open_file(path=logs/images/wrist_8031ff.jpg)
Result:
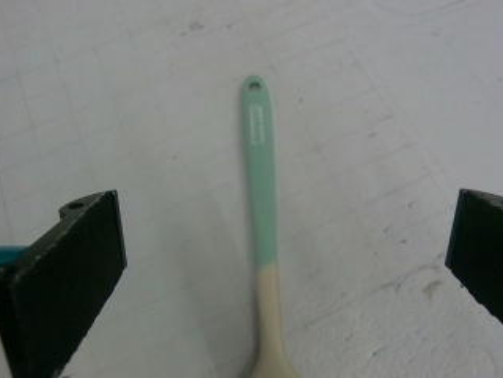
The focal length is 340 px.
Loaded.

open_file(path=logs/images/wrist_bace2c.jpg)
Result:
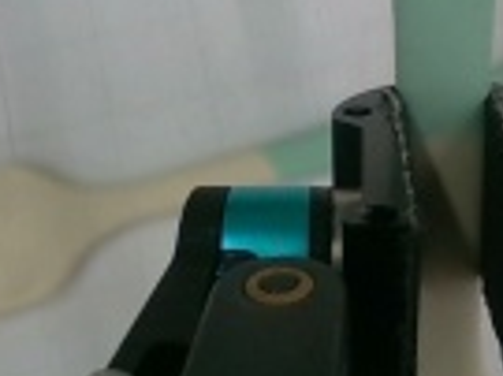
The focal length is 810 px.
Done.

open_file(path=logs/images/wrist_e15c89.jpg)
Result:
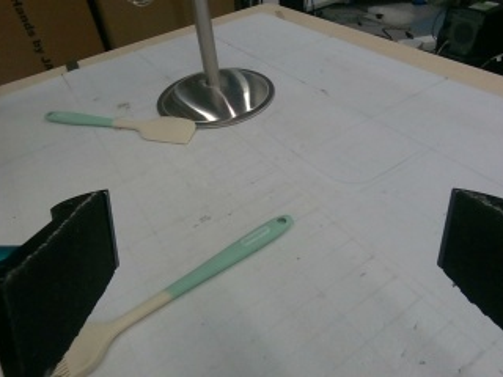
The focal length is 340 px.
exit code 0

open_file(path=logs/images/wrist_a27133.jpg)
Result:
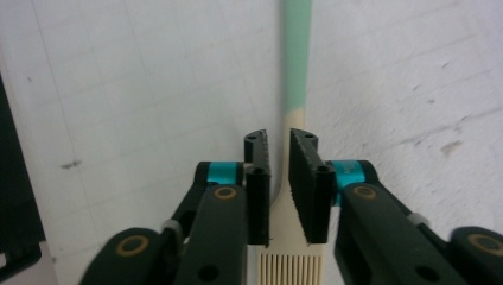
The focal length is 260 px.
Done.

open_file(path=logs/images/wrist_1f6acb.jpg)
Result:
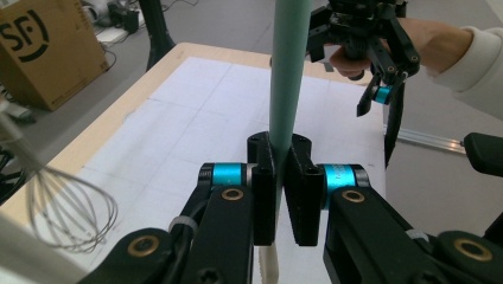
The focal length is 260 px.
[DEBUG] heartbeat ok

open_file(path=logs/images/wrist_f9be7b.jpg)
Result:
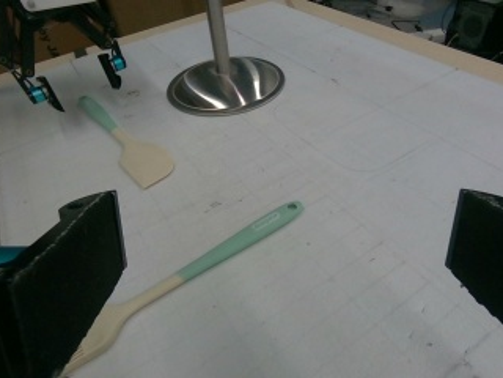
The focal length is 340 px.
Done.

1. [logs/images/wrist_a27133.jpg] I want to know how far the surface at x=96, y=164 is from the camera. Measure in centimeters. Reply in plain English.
Around 13.2 cm.
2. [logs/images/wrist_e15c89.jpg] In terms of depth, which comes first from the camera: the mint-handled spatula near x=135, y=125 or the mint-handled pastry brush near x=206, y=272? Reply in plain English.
That's the mint-handled pastry brush.
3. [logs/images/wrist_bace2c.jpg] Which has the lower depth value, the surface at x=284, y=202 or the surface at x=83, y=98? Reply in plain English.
The surface at x=284, y=202 sits closer.
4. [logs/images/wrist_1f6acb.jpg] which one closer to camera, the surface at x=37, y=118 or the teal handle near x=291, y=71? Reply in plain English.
The teal handle near x=291, y=71, by the look of it.
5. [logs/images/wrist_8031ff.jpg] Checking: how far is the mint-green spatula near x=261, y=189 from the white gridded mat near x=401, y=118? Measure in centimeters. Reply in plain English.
It's about 9.0 cm.
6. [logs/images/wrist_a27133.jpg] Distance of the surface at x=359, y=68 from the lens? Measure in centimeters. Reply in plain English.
Depth: 13.2 cm.
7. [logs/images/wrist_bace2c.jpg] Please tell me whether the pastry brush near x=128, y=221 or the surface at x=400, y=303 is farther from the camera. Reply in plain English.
I'd go with the pastry brush near x=128, y=221.
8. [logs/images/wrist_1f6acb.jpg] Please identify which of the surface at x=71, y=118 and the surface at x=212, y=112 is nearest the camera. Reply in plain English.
the surface at x=212, y=112
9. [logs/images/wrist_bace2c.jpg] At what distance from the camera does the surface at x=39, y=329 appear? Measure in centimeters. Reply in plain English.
19.1 cm.
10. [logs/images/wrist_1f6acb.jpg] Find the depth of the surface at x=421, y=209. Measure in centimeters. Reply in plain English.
It's about 108.2 cm away.
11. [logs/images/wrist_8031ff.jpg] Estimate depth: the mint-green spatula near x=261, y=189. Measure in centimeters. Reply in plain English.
About 18.0 cm.
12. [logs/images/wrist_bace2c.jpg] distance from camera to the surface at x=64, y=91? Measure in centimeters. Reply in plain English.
19.7 cm from the camera.
